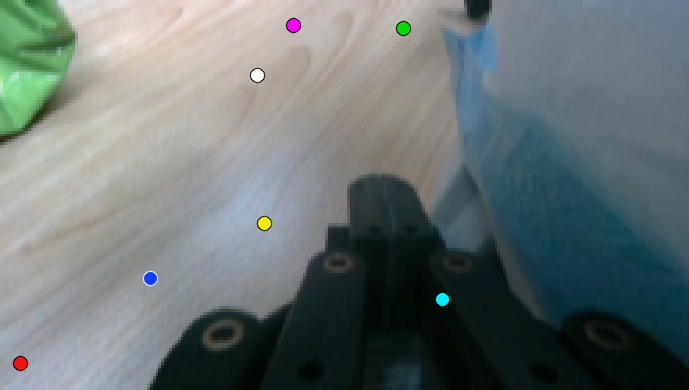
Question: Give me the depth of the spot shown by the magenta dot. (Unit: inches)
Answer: 7.5

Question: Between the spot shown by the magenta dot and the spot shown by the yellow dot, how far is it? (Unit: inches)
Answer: 4.9

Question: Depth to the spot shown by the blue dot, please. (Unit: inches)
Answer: 4.0

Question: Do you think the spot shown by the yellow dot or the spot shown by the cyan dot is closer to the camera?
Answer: spot shown by the cyan dot

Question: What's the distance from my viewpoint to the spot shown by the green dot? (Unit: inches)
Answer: 8.4

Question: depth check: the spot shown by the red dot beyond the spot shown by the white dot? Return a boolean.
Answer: False

